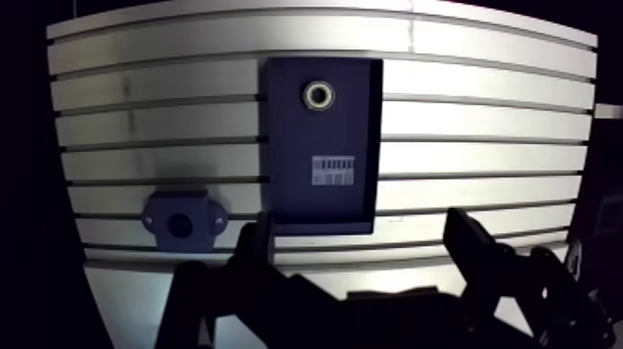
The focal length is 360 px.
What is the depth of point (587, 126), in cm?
41.8
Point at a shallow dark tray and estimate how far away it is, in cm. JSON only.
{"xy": [320, 200], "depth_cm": 44.0}
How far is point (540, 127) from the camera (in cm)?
41.9
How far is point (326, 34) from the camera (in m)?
0.381
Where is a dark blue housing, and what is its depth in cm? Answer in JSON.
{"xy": [183, 223], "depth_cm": 44.4}
